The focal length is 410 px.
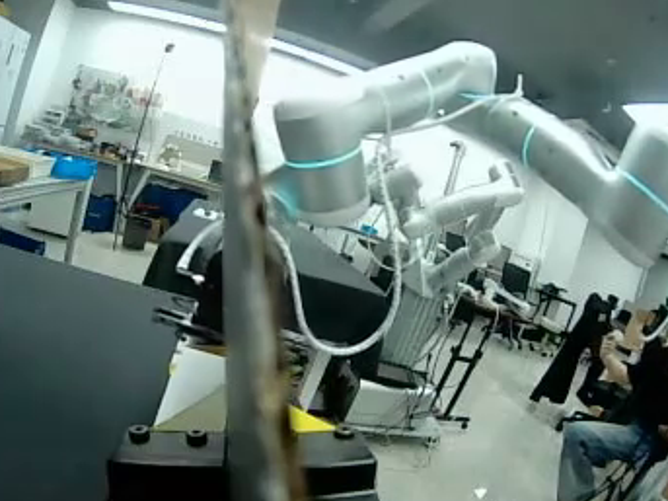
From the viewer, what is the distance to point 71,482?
22.6cm

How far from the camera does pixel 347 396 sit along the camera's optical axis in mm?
1700

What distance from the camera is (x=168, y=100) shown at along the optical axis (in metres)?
4.186

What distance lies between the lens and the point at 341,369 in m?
1.798

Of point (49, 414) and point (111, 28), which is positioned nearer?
point (49, 414)

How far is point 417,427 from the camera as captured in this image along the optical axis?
186.9 centimetres

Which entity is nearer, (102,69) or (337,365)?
(337,365)

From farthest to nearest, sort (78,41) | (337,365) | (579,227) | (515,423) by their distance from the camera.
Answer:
1. (579,227)
2. (78,41)
3. (515,423)
4. (337,365)

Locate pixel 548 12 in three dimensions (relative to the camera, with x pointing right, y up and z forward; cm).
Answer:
(209.6, 208.2, 291.4)

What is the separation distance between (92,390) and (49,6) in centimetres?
452.4

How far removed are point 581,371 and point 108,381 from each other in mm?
5055

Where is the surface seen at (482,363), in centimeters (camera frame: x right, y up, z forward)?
(142.9, -103.2, 359.0)

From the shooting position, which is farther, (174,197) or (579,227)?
(579,227)

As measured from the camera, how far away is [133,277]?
9.205 feet

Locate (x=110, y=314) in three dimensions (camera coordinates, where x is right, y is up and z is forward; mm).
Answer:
(-320, -96, 524)

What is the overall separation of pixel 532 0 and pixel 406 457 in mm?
3621

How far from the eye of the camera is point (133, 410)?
1.143 ft

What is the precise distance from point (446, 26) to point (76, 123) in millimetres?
4357

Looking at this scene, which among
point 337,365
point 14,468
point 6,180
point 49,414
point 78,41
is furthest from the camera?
point 78,41

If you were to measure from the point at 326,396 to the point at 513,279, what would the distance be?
10.177ft

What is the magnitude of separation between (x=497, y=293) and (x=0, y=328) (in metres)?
2.157

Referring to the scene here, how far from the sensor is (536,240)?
5.057 m

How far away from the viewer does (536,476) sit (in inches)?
73.69
